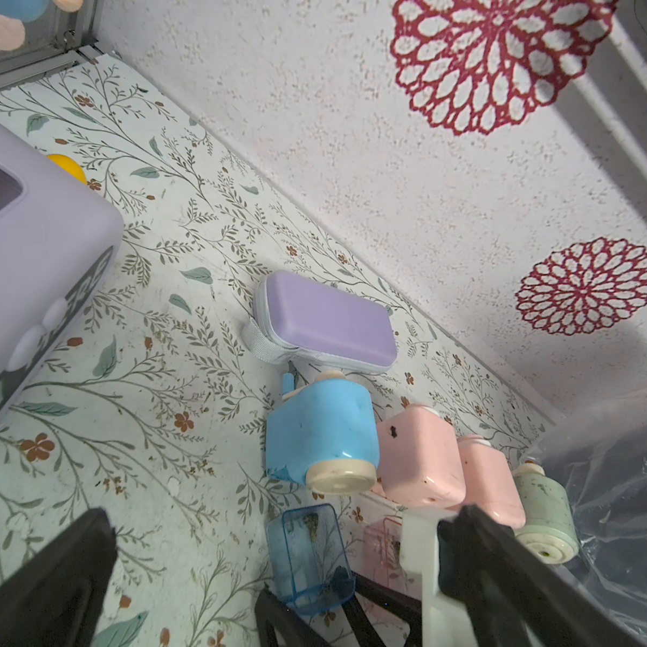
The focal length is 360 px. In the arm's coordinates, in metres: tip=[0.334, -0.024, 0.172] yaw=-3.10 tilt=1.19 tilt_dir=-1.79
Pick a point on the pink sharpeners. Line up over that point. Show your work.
Pink sharpeners: at (419, 459)
Where the gripper would land: (133, 570)
Gap right in the picture: about 0.181 m
Gap up in the picture: about 0.071 m
Picture right, in the arm's axes = (cos(yaw), sin(yaw)) = (cos(-3.10), sin(-3.10)) = (-0.999, -0.042)
Picture up, in the arm's axes = (-sin(yaw), cos(yaw)) = (0.042, -0.999)
Move = gap right * picture right + gap up * picture up = 0.181 * (-0.999, -0.042) + 0.071 * (0.042, -0.999) = (-0.178, -0.079) m
New position = tip + move = (0.334, -0.024) + (-0.178, -0.079) = (0.156, -0.103) m
Distance to move = sqrt((-0.178)^2 + (-0.079)^2) = 0.195 m
Lined up before the move (within 0.02 m)? 0.195 >= 0.02, so no
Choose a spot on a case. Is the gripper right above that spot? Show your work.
Case: at (329, 321)
Where the gripper would land: (133, 570)
Gap right in the picture: about 0.119 m
Gap up in the picture: about 0.185 m
Picture right, in the arm's axes = (cos(yaw), sin(yaw)) = (cos(-3.10), sin(-3.10)) = (-0.999, -0.042)
Picture up, in the arm's axes = (-sin(yaw), cos(yaw)) = (0.042, -0.999)
Move = gap right * picture right + gap up * picture up = 0.119 * (-0.999, -0.042) + 0.185 * (0.042, -0.999) = (-0.111, -0.190) m
New position = tip + move = (0.334, -0.024) + (-0.111, -0.190) = (0.223, -0.214) m
Distance to move = sqrt((-0.111)^2 + (-0.190)^2) = 0.220 m
Lined up (within 0.02 m)? 0.220 >= 0.02, so no
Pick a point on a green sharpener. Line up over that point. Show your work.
Green sharpener: at (549, 511)
Where the gripper would land: (133, 570)
Gap right in the picture: about 0.347 m
Gap up in the picture: about 0.051 m
Picture right, in the arm's axes = (cos(yaw), sin(yaw)) = (cos(-3.10), sin(-3.10)) = (-0.999, -0.042)
Picture up, in the arm's axes = (-sin(yaw), cos(yaw)) = (0.042, -0.999)
Move = gap right * picture right + gap up * picture up = 0.347 * (-0.999, -0.042) + 0.051 * (0.042, -0.999) = (-0.345, -0.066) m
New position = tip + move = (0.334, -0.024) + (-0.345, -0.066) = (-0.011, -0.090) m
Distance to move = sqrt((-0.345)^2 + (-0.066)^2) = 0.351 m
Lined up before the move (within 0.02 m)? 0.351 >= 0.02, so no
